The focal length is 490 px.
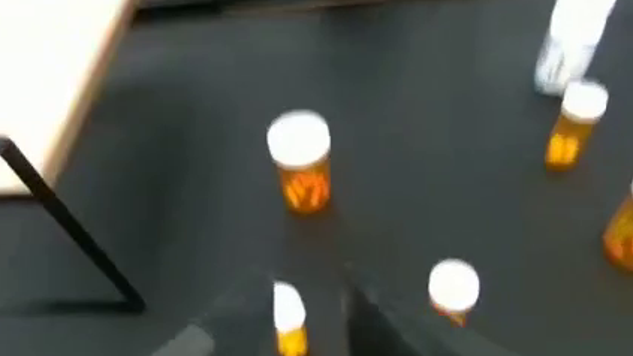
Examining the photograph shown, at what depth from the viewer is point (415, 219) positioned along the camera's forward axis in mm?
387

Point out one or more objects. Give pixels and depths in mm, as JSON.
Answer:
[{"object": "small orange bottle", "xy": [289, 323], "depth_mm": 275}]

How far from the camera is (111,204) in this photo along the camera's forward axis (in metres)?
0.423

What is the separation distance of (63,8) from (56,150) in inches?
6.20

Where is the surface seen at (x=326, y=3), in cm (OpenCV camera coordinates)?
(1.0, -20.6, 59.3)

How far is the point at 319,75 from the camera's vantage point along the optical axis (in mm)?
509

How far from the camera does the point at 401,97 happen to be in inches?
18.74

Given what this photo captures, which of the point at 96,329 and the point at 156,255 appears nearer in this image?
the point at 96,329

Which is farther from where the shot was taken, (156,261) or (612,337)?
(156,261)

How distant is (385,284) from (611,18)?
0.374m

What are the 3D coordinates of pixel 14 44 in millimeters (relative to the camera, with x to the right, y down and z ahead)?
(-218, -97, 333)

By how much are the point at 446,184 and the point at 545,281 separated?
0.338 feet

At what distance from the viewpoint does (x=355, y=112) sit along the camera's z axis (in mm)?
470

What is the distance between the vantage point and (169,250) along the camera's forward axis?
38.6cm

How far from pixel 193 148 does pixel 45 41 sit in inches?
6.44

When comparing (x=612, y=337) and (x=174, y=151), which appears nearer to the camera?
(x=612, y=337)

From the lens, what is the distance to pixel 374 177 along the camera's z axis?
418mm

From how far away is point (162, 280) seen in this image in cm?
36.7
